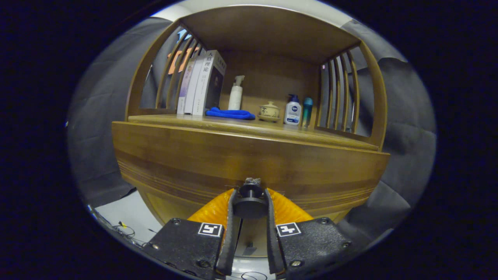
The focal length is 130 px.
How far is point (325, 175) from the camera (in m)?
0.162
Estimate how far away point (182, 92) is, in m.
0.327
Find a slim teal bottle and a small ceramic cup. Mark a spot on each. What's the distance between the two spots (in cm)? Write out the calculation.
Slim teal bottle: pixel (308, 101), depth ≈ 46.2 cm
Small ceramic cup: pixel (270, 111), depth ≈ 42.6 cm
Offset in the image plane ≈ 18.5 cm
Depth offset = 46.2 - 42.6 = 3.6 cm
Total distance = sqrt(offset in the image plane^2 + depth offset^2) = sqrt(18.5^2 + 3.6^2) = 18.8 cm
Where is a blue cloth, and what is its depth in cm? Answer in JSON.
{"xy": [234, 114], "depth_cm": 36.7}
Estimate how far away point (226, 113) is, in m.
0.363
